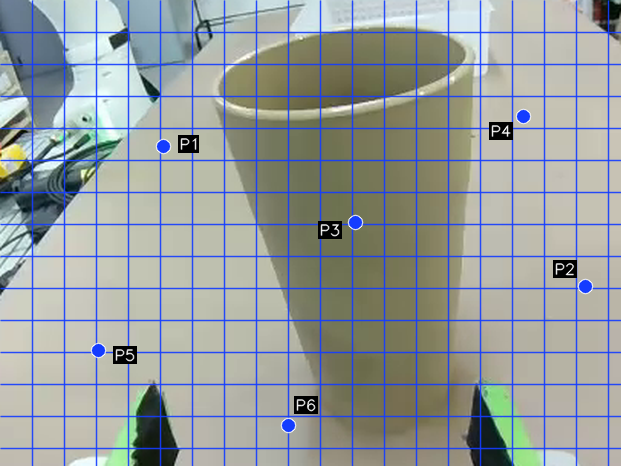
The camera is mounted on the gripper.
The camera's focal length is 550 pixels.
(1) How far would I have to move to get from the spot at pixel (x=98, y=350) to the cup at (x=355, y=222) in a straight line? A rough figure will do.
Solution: It comes to 9 inches.
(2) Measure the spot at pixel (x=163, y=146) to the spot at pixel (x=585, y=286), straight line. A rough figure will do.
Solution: That's roughly 16 inches.
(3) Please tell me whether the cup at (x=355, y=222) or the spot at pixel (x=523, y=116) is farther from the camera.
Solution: My answer is the spot at pixel (x=523, y=116).
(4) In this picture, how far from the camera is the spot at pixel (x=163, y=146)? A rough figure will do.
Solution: About 21 inches.
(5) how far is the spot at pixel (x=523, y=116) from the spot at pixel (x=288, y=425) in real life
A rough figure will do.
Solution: The distance is about 14 inches.
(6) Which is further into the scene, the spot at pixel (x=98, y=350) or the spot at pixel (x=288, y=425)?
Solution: The spot at pixel (x=98, y=350) lies farther out.
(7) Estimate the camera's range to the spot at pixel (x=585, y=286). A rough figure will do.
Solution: 11 inches.
